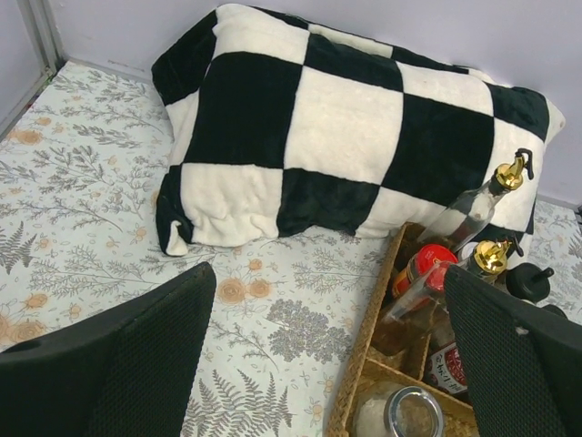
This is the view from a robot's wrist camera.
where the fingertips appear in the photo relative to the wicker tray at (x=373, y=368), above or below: Above.
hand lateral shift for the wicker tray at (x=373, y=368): Right 5.0 centimetres.
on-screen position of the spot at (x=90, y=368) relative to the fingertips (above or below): Below.
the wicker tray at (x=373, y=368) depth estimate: 51.6 centimetres.
